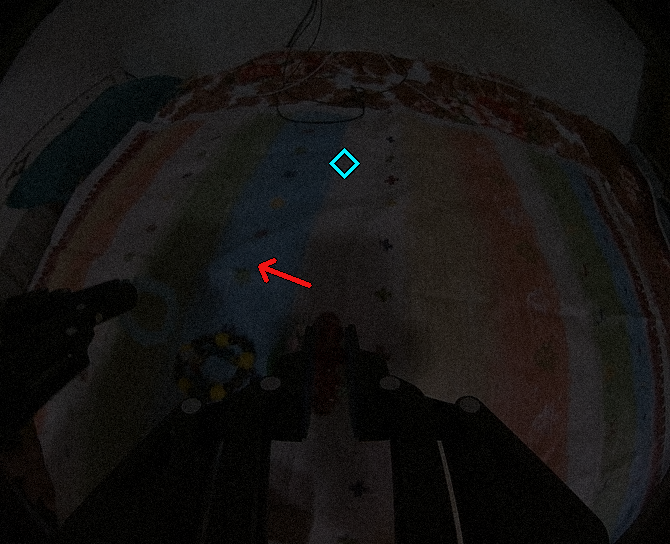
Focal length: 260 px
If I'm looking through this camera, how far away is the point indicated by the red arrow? about 25.8 centimeters
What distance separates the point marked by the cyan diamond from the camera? about 34.8 centimeters
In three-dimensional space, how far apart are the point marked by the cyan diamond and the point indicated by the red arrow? about 19.8 centimeters
